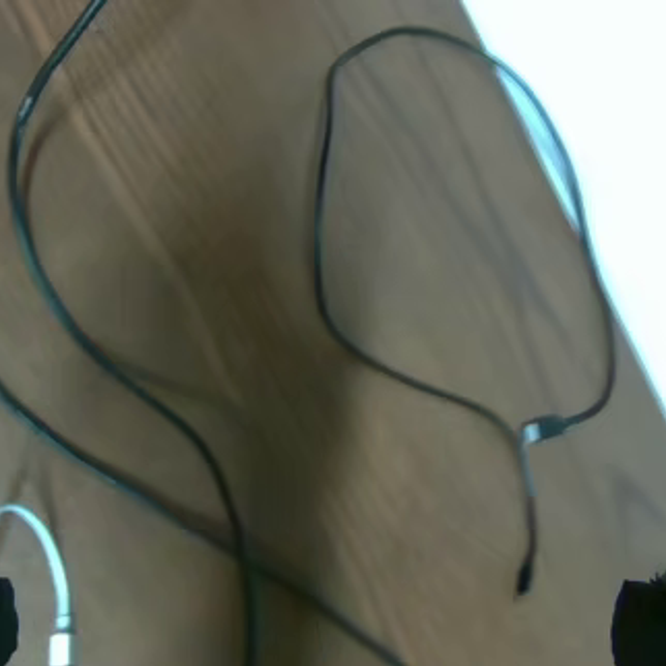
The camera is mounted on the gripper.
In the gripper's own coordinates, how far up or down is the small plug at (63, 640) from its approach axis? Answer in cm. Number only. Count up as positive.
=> -17.8
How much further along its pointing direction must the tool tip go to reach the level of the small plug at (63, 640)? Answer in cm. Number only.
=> 15.5
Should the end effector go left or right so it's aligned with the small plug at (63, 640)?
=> left
